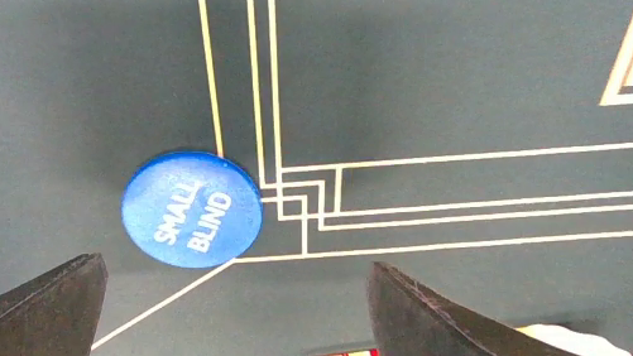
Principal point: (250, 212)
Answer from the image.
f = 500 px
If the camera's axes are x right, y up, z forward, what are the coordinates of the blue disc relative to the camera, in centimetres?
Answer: (-2.0, 0.0, 17.3)
